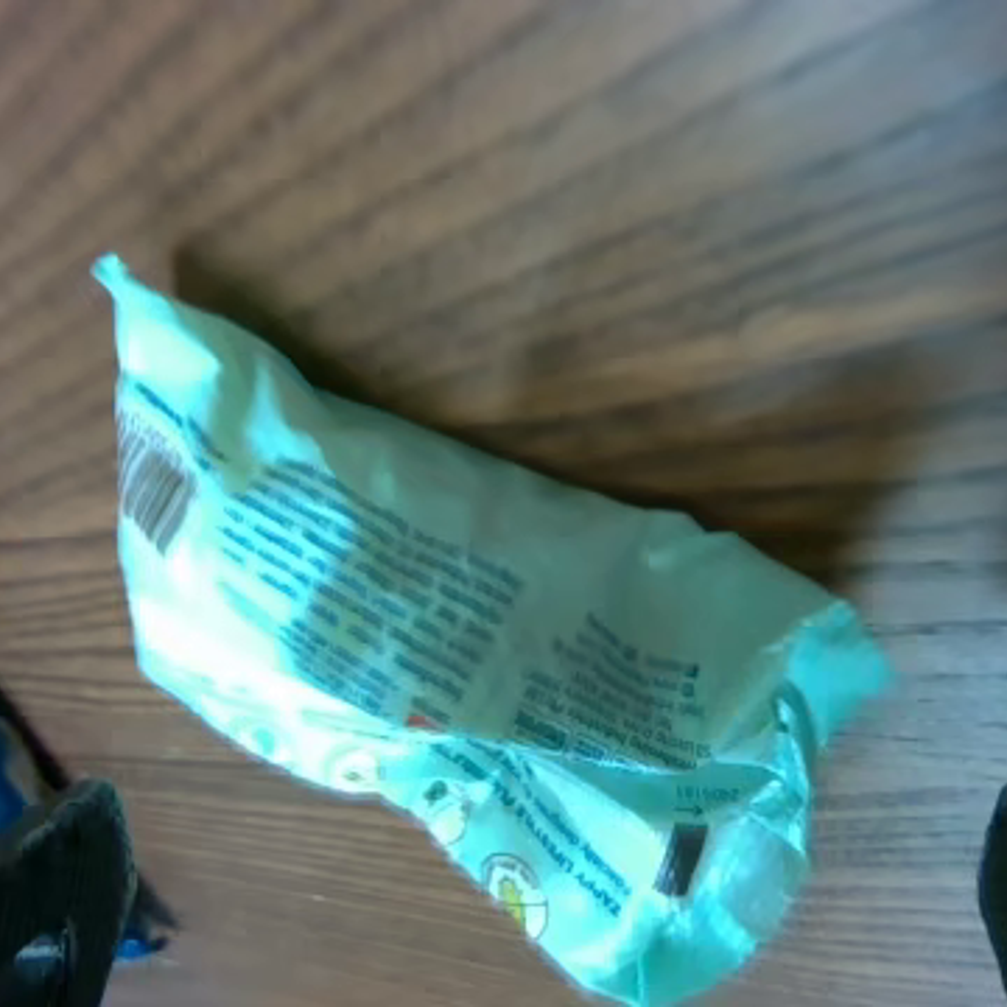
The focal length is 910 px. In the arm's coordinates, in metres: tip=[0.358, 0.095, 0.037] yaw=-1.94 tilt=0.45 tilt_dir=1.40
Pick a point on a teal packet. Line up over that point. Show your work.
Teal packet: pixel (482, 641)
Where the gripper would land: (609, 733)
Gap right in the image ~ -0.019 m
Gap up in the image ~ 0.005 m
Image right, in the arm's axes = (cos(yaw), sin(yaw)) = (cos(-1.94), sin(-1.94)) = (-0.361, -0.933)
Image up, in the arm's axes = (-sin(yaw), cos(yaw)) = (0.933, -0.361)
Move = gap right * image right + gap up * image up = -0.019 * (-0.361, -0.933) + 0.005 * (0.933, -0.361) = (0.012, 0.016) m
Target = tip + move = (0.358, 0.095) + (0.012, 0.016) = (0.370, 0.111) m
Length of the move = sqrt(0.012**2 + 0.016**2) = 0.02000 m
Lined up already (within 0.02 m)? 0.02000 >= 0.02, so no
